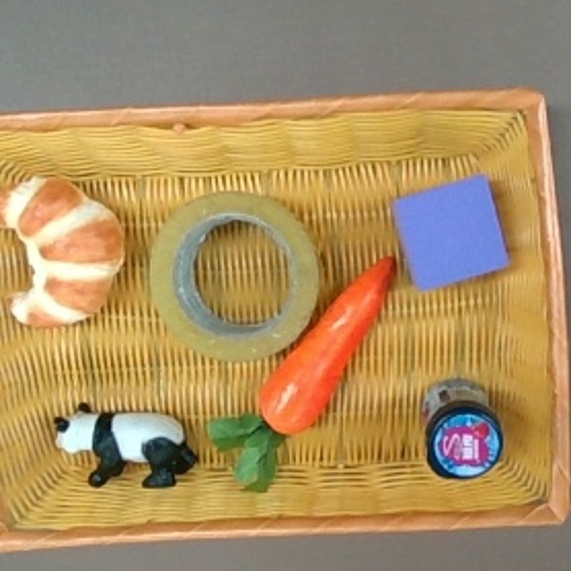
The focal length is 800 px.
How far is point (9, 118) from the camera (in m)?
0.50
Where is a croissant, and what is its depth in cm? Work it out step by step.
Location: (68, 233)
Opposite edges: (37, 178), (81, 319)
Size in the image = √((81 - 37)² + (319 - 178)²) = 148 px
Real size ≈ 9.6 cm
Depth = focal length · real size / size in the image = 800 · 9.6 / 148 = 51.9 cm
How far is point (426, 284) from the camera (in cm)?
50.5
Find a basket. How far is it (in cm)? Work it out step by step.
Location: (333, 159)
Opposite edges: (237, 104), (259, 535)
Size in the image = √((259 - 237)² + (535 - 104)²) = 432 px
Real size ≈ 27.8 cm
Depth = focal length · real size / size in the image = 800 · 27.8 / 432 = 51.5 cm
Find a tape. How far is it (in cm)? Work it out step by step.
Location: (214, 335)
Opposite edges: (150, 276), (319, 276)
Size in the image = 319 - 150 = 169 px
Real size ≈ 11.0 cm
Depth = focal length · real size / size in the image = 800 · 11.0 / 169 = 52.1 cm
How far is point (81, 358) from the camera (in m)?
0.57
